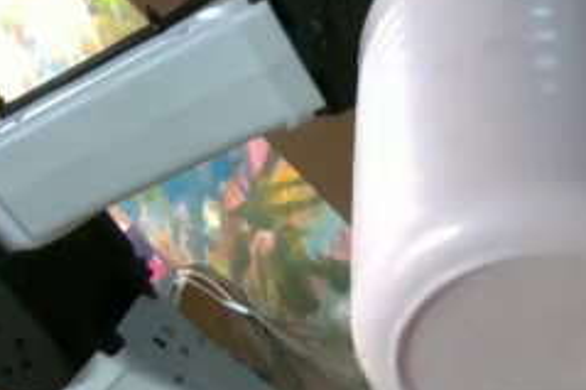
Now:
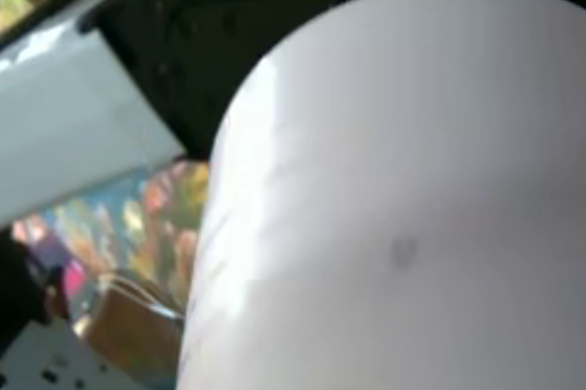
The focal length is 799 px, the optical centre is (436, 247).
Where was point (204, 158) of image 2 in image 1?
[318, 148]
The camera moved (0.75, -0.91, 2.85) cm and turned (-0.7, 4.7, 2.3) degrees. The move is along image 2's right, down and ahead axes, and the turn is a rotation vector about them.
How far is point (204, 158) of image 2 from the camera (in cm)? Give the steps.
Same point in image 1: (318, 148)
Lens distortion: small
With the camera's turn undone = (318, 148) rotated by (0.7, -4.7, -2.3) degrees = (246, 143)
Parallax in x = 246 - 204 = 42 px
Pixels from centre = 246 - 436 = -190 px
Depth = (focal length · move right - pixels from centre · move ahead) / parallax = (799 · 0.75 - (-190) · 2.85) / 42 = (599.25 - (-541.5)) / 42 = 1140.75 / 42 = 27.2 cm
